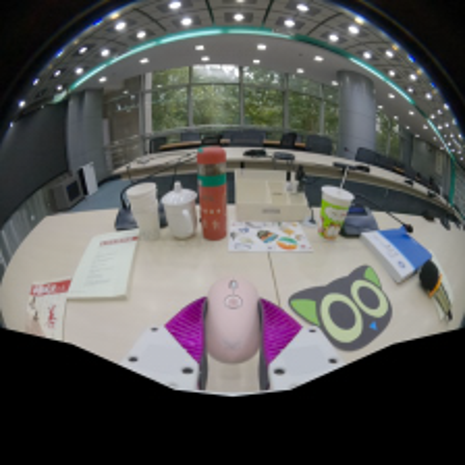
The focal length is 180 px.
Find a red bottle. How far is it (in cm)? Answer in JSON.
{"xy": [210, 160], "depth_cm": 35.9}
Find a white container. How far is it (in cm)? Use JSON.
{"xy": [179, 204], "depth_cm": 39.5}
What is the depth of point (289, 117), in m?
4.313
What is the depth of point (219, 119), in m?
4.279
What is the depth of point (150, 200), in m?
0.404
